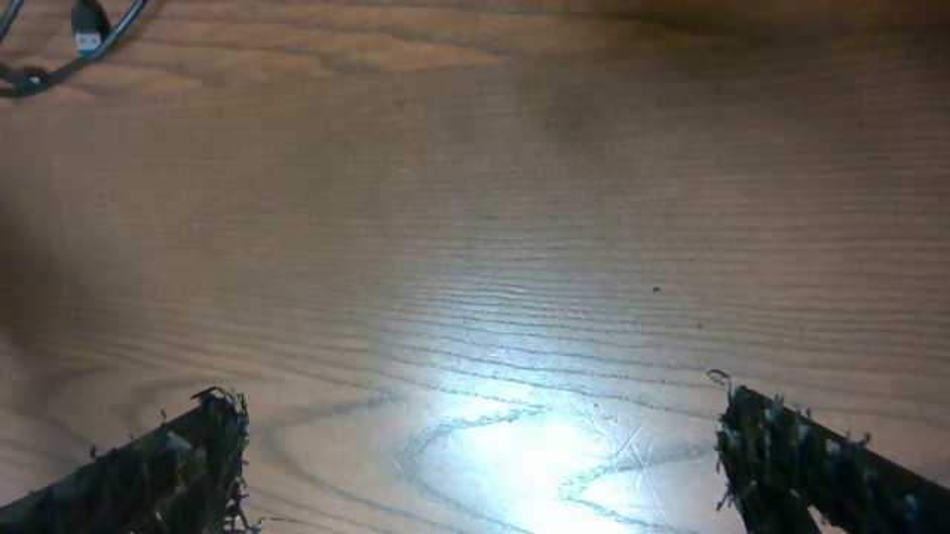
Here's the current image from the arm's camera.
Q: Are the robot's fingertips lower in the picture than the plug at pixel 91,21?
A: Yes.
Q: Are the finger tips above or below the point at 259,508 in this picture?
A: In the picture, the finger tips are above the point at 259,508.
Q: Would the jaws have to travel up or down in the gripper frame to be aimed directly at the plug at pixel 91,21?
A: To aim directly at the plug at pixel 91,21, the end effector must shift, in its own frame, up.
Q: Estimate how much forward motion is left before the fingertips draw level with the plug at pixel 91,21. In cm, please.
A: Ignoring sideways offset, the plug at pixel 91,21 is ahead of the fingertips along the tool axis by 25.4 centimetres.
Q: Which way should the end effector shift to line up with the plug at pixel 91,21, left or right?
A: The side of the gripper that the plug at pixel 91,21 is on is the left.
